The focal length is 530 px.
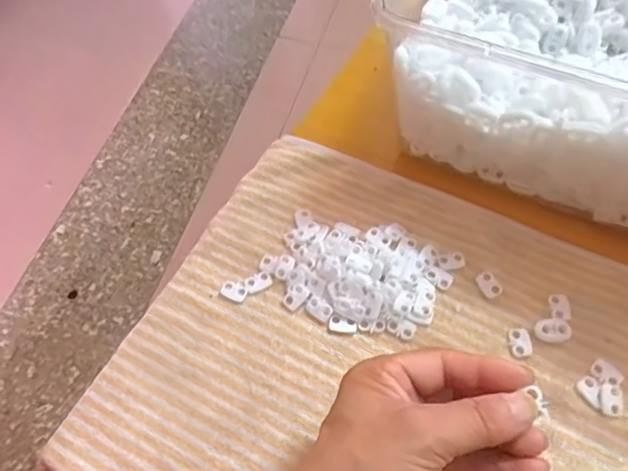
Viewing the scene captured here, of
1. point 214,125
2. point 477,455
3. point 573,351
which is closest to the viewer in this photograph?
point 477,455

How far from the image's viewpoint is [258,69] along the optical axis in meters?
1.215

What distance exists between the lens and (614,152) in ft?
1.001

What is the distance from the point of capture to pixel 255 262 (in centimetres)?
38.1

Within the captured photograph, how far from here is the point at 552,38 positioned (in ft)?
1.237

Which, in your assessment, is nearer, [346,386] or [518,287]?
[346,386]

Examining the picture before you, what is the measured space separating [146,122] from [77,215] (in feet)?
0.852

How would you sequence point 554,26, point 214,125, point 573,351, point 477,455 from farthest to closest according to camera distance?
point 214,125 > point 554,26 > point 573,351 > point 477,455

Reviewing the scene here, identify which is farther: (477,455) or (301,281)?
(301,281)

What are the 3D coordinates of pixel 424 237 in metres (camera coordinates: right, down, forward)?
(0.079, 0.002, 0.380)

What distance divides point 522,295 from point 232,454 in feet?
0.701

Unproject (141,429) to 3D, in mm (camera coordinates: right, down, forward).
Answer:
(-106, 120, 328)

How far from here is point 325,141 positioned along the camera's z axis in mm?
477

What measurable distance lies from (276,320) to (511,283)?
162 mm

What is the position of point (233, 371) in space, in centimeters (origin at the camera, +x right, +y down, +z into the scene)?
(-5.2, 8.8, 34.4)

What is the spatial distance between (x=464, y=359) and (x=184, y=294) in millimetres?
198

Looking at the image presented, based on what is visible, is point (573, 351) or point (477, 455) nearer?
point (477, 455)

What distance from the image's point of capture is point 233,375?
343 millimetres

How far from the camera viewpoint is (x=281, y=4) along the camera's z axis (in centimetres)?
132.1

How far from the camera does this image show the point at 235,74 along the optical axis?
3.928 feet

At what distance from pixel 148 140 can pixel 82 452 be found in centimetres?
88.7

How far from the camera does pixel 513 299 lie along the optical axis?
356 mm

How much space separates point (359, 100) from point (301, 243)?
163 millimetres
